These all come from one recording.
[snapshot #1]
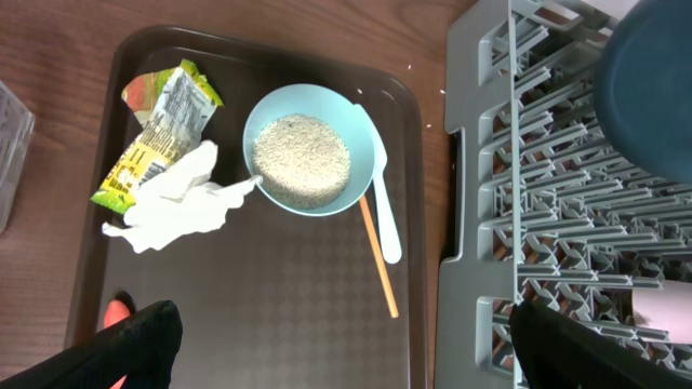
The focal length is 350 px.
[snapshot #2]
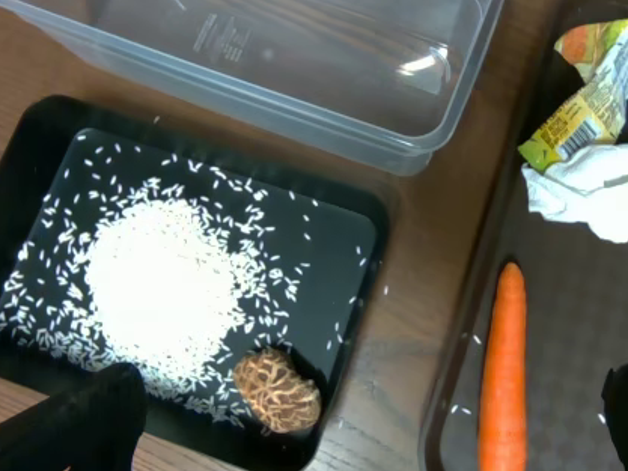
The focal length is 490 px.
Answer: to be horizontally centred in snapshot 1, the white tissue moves right.
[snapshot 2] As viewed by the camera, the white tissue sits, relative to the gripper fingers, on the right.
